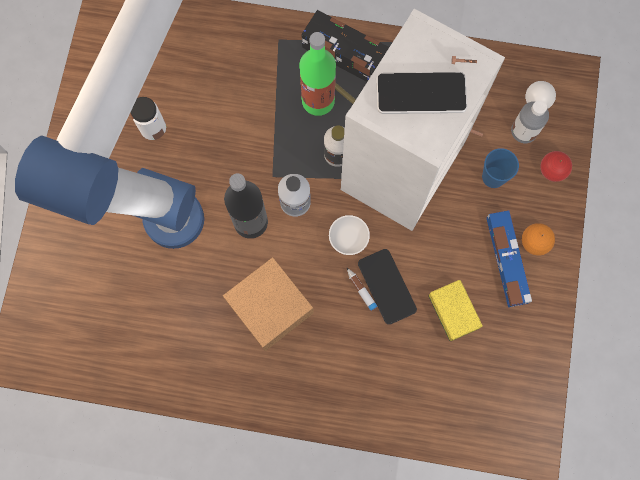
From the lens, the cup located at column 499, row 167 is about 1.88m away.
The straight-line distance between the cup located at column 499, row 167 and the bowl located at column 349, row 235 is 0.37m.
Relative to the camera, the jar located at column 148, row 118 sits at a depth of 1.79m.
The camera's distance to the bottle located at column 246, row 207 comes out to 1.65m.
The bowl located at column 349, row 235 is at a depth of 1.85m.
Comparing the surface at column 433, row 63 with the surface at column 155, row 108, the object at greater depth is the surface at column 155, row 108.
